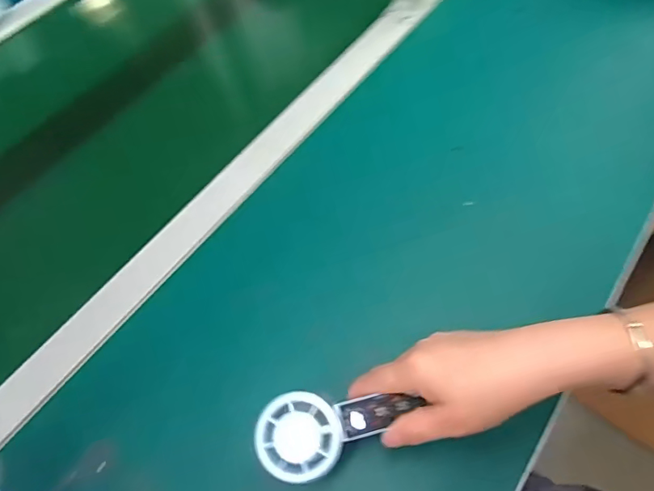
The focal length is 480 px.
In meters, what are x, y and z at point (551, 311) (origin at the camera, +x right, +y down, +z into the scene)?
(0.257, 0.076, 0.525)

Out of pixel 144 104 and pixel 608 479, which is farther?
pixel 608 479

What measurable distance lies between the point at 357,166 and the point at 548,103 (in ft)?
0.81

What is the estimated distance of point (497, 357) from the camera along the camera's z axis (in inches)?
11.86

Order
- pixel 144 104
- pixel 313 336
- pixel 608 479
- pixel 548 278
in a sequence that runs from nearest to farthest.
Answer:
pixel 548 278
pixel 313 336
pixel 144 104
pixel 608 479

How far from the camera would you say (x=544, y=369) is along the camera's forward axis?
0.955 feet

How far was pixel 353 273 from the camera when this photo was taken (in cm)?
60.6

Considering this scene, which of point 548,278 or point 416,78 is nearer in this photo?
point 548,278

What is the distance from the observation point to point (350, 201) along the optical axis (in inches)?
24.01

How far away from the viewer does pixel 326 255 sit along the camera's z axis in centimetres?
60.5

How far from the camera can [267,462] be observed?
0.33 metres

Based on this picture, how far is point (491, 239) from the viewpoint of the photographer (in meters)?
0.57

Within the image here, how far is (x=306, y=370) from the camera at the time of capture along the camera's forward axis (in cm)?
57.1

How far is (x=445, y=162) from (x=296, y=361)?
11.98 inches

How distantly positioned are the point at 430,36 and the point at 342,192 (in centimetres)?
22.7

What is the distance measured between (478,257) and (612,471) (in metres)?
0.72

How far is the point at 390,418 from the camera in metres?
0.33

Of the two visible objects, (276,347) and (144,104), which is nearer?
(276,347)

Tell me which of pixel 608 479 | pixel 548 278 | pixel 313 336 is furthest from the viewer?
pixel 608 479

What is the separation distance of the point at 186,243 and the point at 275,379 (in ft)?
0.61

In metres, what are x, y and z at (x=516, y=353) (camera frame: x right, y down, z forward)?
(0.123, 0.069, 0.299)

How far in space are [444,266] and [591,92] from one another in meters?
0.28

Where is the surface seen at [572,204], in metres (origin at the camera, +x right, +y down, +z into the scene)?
(0.284, -0.047, 0.530)
